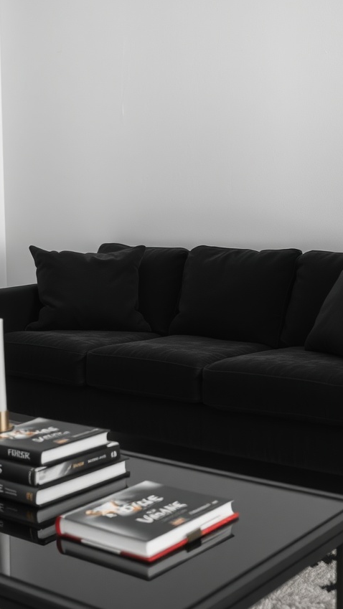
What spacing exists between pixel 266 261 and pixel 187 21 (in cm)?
144

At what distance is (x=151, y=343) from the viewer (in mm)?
3467

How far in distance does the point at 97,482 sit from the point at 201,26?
119 inches

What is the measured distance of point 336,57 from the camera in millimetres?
3783

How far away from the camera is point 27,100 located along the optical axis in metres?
4.98

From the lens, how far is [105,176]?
4.68 metres

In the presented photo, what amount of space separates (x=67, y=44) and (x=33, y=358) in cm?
210

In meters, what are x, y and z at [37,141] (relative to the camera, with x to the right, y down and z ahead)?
(-0.82, -0.99, 4.96)

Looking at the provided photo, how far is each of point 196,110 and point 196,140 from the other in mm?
156

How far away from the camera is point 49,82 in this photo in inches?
191

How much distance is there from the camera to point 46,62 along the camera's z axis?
486 cm

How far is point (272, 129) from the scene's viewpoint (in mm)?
4014

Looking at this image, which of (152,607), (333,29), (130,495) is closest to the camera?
(152,607)

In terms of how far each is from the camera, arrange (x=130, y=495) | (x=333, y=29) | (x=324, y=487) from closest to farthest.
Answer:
(x=130, y=495) < (x=324, y=487) < (x=333, y=29)

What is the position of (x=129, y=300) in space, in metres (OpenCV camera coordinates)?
(-0.21, -0.02, 4.00)

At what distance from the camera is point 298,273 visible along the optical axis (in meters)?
3.63

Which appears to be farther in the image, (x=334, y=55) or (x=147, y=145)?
(x=147, y=145)

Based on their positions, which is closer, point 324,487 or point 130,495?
point 130,495

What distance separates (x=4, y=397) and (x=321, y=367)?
1396 millimetres

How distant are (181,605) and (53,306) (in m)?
2.81

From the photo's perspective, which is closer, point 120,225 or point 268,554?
point 268,554

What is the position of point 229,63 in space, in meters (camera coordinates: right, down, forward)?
(0.30, -1.22, 4.12)

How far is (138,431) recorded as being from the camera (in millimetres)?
3328
